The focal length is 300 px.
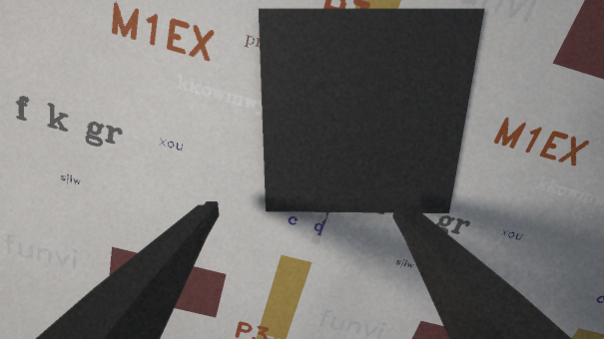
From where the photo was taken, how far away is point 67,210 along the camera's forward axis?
155 mm

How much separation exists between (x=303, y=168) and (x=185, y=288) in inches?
3.86

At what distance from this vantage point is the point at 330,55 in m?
0.128

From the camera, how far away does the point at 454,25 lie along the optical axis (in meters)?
0.124

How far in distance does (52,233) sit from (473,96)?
219 mm

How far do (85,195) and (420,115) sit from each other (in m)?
0.167

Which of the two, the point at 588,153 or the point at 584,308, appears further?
the point at 584,308

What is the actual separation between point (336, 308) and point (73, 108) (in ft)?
0.551

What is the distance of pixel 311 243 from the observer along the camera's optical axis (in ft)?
0.523

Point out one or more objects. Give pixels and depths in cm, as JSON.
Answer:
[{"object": "tile", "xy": [364, 107], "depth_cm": 13.4}]

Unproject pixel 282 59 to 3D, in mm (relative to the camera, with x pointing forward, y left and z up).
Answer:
(128, 8, 47)

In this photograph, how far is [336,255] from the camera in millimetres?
162

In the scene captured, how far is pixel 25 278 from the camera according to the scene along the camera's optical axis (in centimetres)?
16.9

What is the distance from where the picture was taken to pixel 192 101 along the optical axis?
5.39 inches

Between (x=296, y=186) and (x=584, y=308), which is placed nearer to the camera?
(x=296, y=186)

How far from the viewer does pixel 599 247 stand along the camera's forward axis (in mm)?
158

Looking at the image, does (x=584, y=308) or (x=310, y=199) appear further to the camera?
(x=584, y=308)

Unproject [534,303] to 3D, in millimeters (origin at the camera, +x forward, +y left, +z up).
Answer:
(170, -130, -75)
